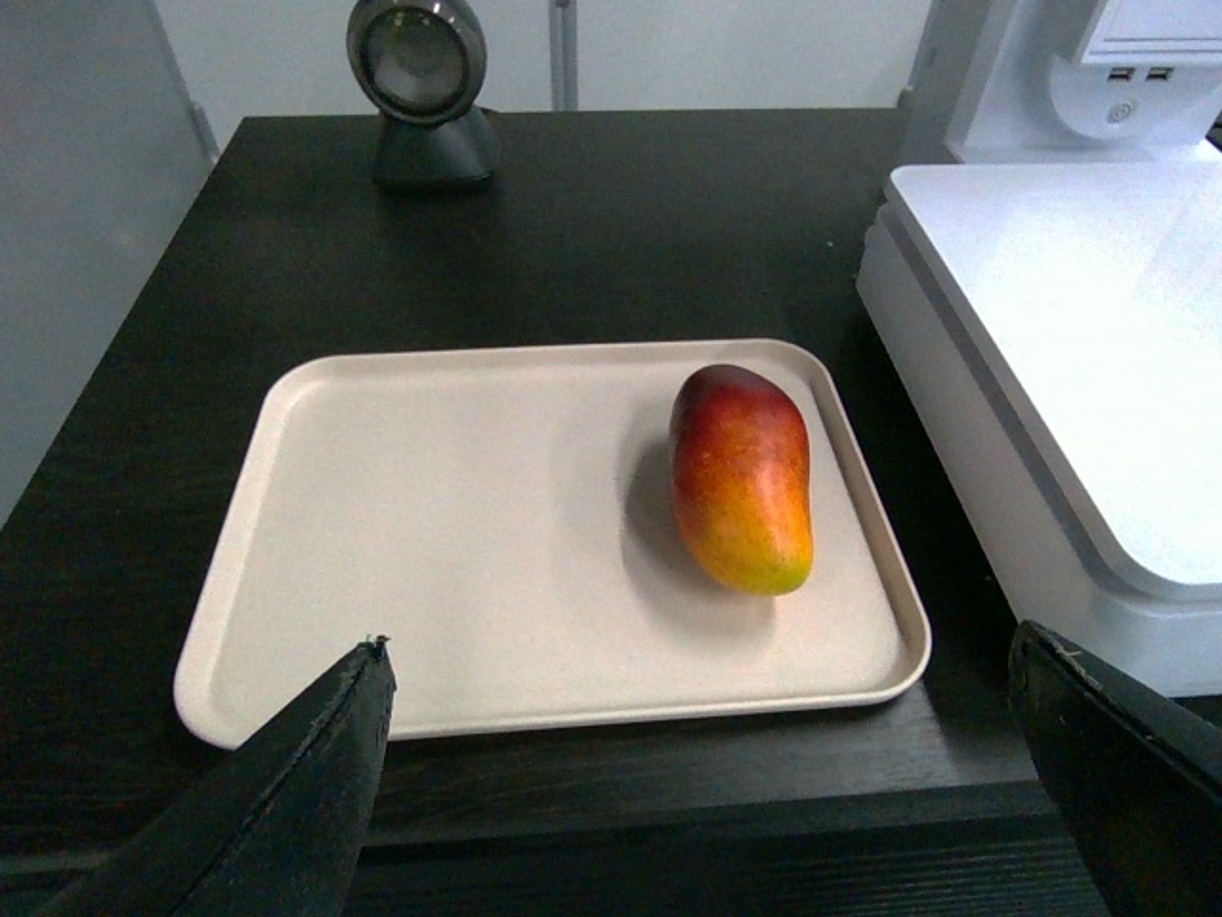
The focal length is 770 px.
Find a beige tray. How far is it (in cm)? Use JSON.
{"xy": [442, 556], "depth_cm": 35.0}
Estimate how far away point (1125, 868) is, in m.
0.082
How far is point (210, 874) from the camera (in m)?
0.064
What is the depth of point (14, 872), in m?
0.267
